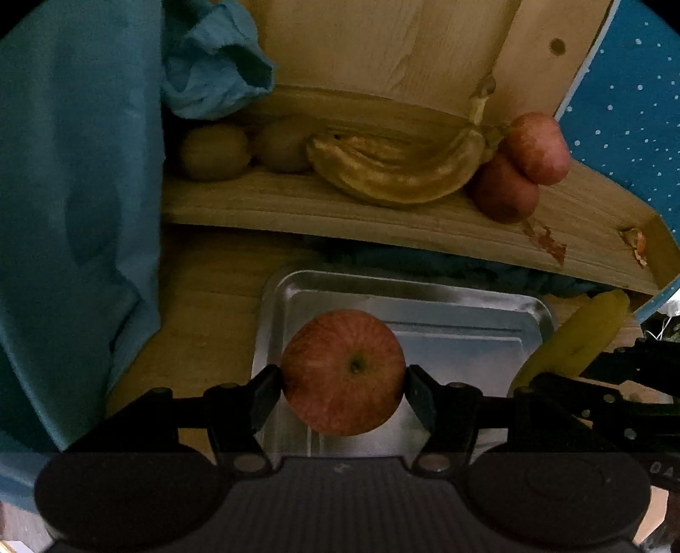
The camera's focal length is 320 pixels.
Prompt: Test: the apple at pixel (343, 365) width greater than 3 centimetres? (yes/no)
Response: yes

Prompt: Checking: how far is the apple at pixel (343, 365) from the banana at pixel (591, 329)? A rough figure will do. Answer in a sentence.
Response: From the apple at pixel (343, 365) to the banana at pixel (591, 329) it is 13 centimetres.

